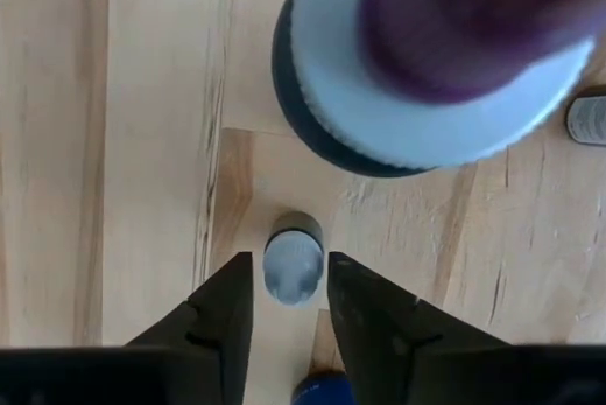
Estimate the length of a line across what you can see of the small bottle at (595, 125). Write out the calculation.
Real size ≈ 1.4 cm
Edges: (595, 97), (595, 144)
Size in pixels = 144 − 97 = 47 px
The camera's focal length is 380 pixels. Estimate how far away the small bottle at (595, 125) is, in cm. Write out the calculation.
Distance = focal length × real size ÷ size in pixels = 380 × 1.4 ÷ 47 = 11.3 cm
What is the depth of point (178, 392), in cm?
3.9
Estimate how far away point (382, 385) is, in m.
0.070
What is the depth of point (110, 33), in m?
0.133
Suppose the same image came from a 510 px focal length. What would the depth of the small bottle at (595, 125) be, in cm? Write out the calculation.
Distance = focal length × real size ÷ size in pixels = 510 × 1.4 ÷ 47 = 15.2 cm
